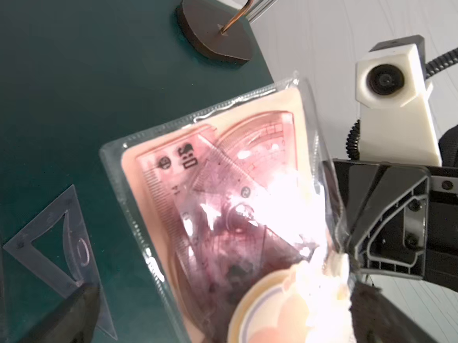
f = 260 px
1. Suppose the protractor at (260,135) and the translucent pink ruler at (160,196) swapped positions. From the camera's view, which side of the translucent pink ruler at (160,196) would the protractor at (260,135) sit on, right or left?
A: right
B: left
B
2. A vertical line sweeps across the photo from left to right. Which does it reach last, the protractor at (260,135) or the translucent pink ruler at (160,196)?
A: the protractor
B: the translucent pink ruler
A
